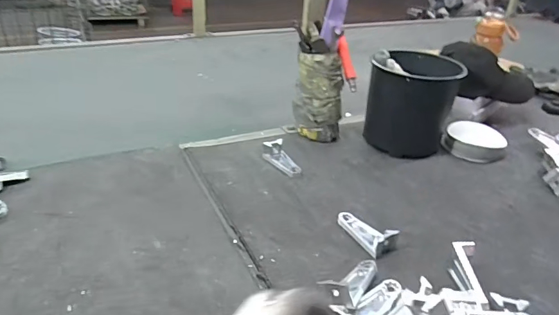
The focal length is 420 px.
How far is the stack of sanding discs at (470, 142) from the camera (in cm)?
88.6
